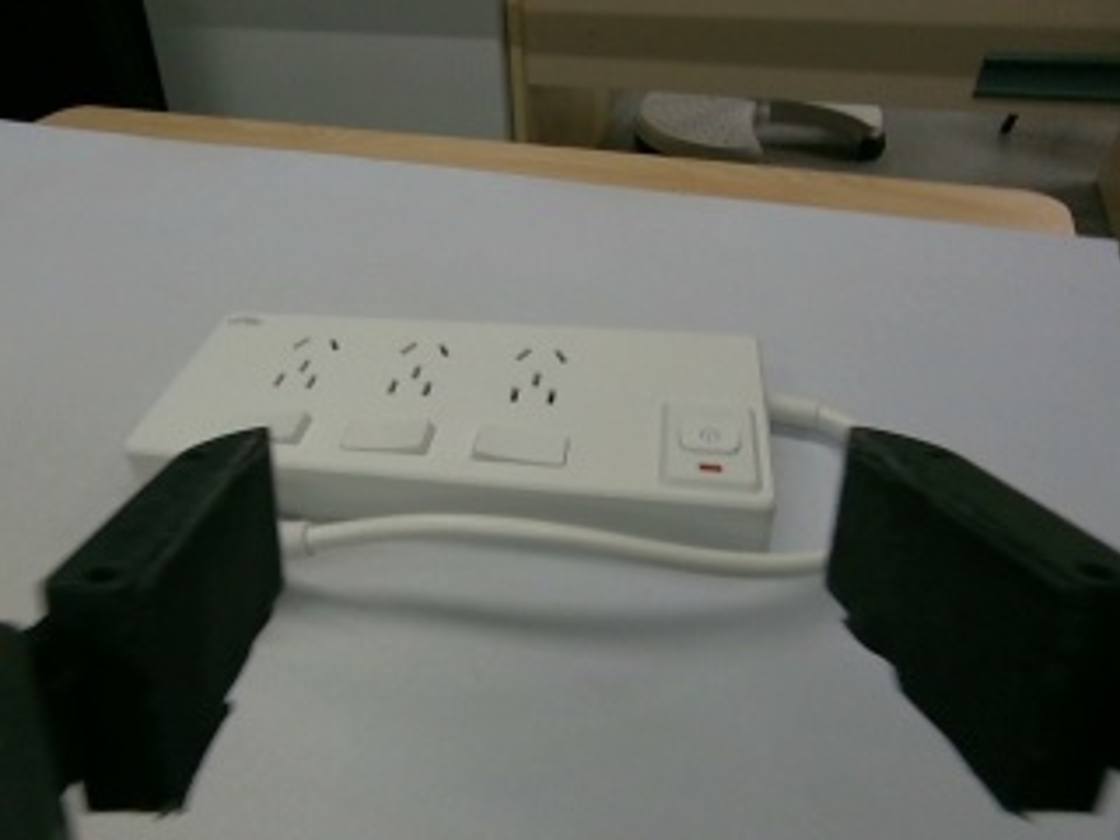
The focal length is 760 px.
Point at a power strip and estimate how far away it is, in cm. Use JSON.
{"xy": [579, 428], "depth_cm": 24.5}
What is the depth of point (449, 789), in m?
0.185
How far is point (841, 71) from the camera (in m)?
1.289
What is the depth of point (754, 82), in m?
1.354
